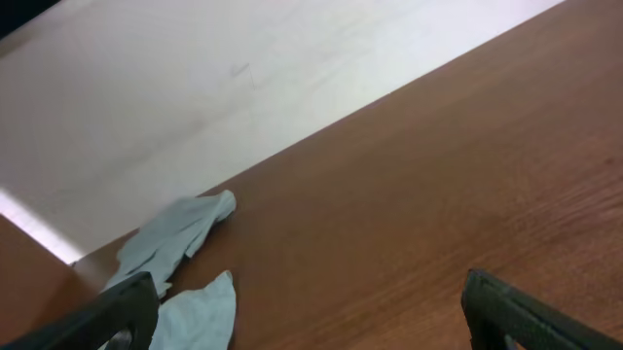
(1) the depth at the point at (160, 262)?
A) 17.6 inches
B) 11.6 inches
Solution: A
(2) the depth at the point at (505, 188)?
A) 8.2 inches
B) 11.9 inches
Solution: B
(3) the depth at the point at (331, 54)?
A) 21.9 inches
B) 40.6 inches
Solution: A
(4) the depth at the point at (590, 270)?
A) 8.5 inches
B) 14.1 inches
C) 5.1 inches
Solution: A
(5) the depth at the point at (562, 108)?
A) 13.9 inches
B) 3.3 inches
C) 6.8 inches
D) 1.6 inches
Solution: A
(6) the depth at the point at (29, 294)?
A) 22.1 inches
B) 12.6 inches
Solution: A
